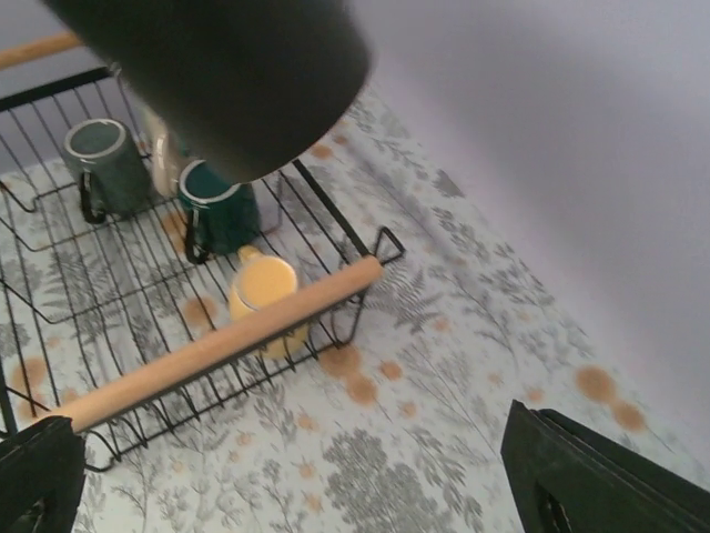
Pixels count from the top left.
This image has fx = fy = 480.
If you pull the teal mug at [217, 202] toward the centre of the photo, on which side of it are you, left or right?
right

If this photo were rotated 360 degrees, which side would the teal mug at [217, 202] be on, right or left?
left

